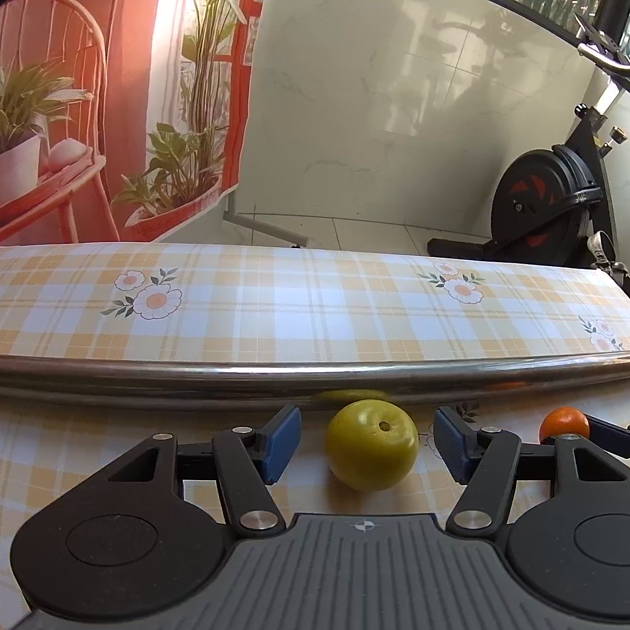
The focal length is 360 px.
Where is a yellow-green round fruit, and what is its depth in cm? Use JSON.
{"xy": [371, 444], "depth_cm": 16.1}
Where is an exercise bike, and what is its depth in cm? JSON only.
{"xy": [557, 209], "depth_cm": 95.3}
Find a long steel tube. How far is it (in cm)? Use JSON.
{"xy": [324, 376], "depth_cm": 19.4}
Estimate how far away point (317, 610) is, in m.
0.039
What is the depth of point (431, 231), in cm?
144.8
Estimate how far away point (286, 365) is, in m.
0.193
